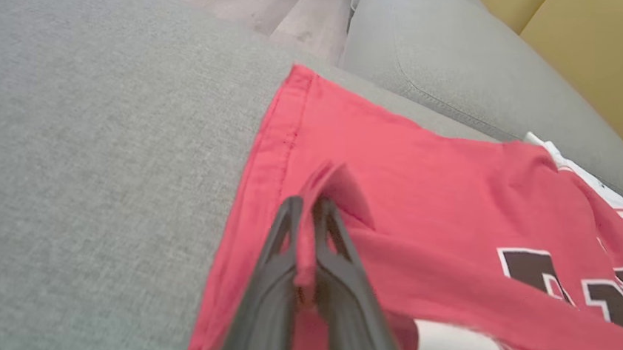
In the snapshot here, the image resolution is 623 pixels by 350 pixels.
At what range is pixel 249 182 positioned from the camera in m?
0.17

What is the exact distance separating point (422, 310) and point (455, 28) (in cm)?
78.1

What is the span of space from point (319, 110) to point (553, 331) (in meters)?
0.17

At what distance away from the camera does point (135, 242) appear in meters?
0.13

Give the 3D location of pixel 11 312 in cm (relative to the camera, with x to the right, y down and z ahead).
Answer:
(-9.0, 4.1, 10.3)

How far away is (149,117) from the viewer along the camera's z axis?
183 mm

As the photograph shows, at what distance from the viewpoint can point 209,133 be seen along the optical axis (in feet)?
0.62

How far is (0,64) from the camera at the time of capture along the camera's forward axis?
0.17 m

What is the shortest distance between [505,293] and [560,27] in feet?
4.53

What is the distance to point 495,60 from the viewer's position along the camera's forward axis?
2.285 feet

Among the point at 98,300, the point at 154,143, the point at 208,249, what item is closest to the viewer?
the point at 98,300

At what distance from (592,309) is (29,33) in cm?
34.2

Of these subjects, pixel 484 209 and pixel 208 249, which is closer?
pixel 208 249

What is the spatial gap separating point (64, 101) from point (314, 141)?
127 millimetres

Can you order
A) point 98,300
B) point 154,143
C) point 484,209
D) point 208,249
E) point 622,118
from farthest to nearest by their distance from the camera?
point 622,118 → point 484,209 → point 154,143 → point 208,249 → point 98,300

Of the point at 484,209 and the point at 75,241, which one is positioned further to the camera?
the point at 484,209

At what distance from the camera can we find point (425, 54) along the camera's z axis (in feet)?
1.94

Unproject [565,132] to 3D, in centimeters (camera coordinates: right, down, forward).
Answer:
(40.3, -6.7, 57.1)

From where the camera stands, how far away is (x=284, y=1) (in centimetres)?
164.4

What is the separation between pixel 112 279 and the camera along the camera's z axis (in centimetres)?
12.1

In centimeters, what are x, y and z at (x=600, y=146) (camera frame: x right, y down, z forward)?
(47.8, -4.8, 59.2)

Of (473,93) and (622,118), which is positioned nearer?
(473,93)

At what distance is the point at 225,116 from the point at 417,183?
0.391 feet
